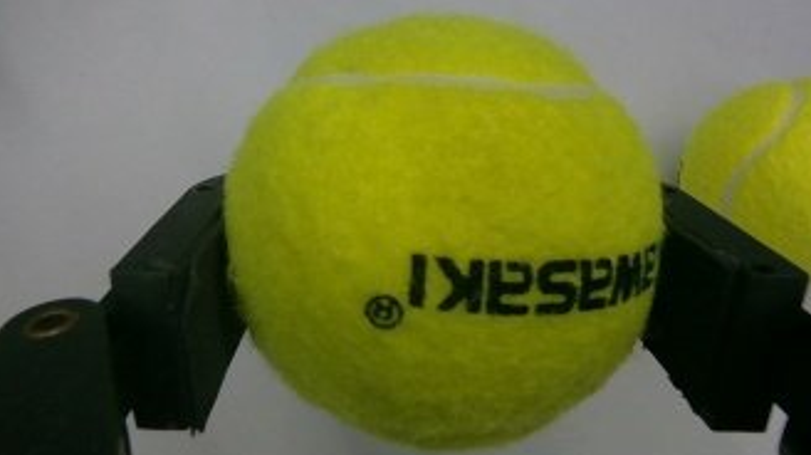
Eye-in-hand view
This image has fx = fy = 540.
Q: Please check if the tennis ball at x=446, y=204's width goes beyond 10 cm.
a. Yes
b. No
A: b
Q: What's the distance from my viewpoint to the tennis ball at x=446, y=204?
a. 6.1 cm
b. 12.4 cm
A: a
